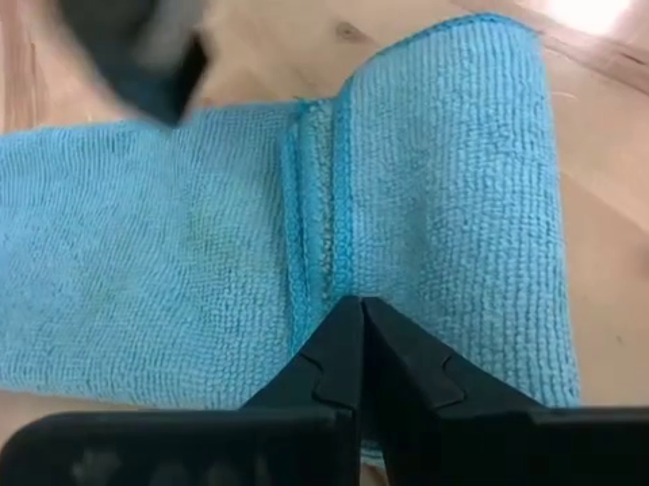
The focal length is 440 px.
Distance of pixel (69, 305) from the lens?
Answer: Close to 14.6 cm.
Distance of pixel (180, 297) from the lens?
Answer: Close to 13.4 cm.
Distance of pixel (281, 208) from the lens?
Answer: Close to 13.4 cm.
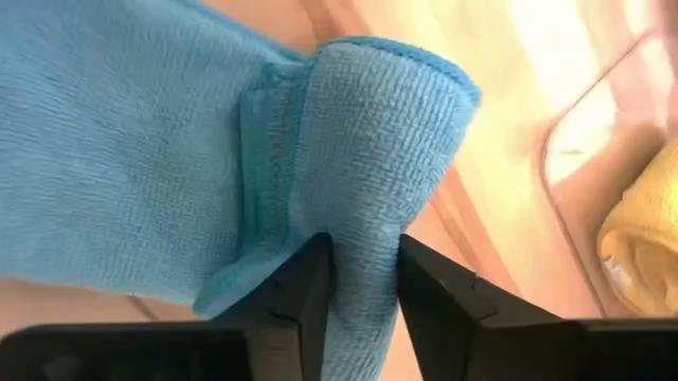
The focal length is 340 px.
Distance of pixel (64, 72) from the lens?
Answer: Close to 10.4 cm.
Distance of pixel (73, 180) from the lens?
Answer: Close to 10.7 cm.
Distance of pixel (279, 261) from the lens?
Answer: Close to 11.1 cm.
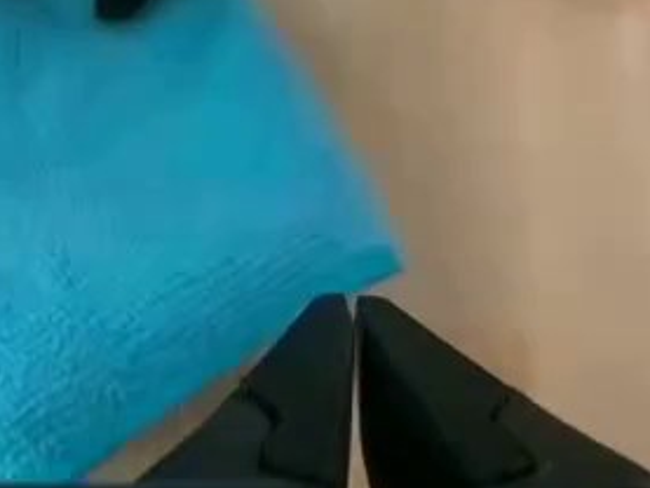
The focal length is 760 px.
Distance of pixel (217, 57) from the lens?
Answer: Close to 15.2 cm.
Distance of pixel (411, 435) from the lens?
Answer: Close to 7.5 cm.
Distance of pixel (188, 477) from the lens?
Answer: Close to 5.9 cm.
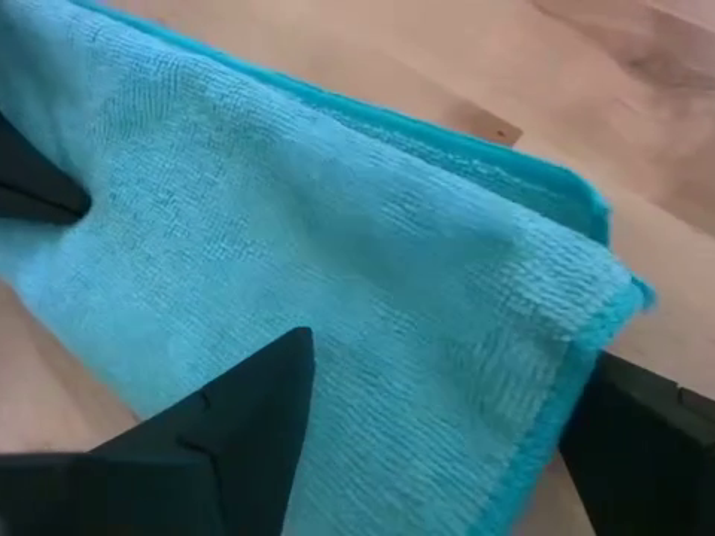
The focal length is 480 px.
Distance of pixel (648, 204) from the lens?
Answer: Close to 10.5 cm.
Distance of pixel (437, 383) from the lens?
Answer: Close to 10.5 cm.
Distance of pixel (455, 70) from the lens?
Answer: Close to 13.1 cm.
